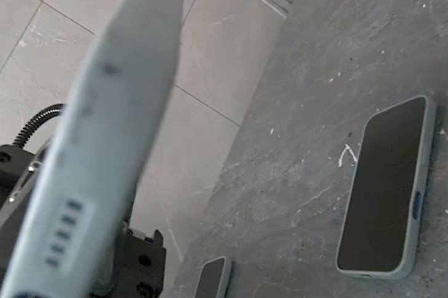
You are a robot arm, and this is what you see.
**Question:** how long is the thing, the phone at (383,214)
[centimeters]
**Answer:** 14.9 centimeters

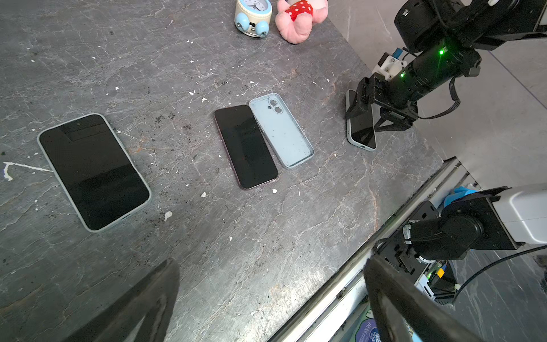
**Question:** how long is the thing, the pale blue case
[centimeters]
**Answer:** 15.3 centimeters

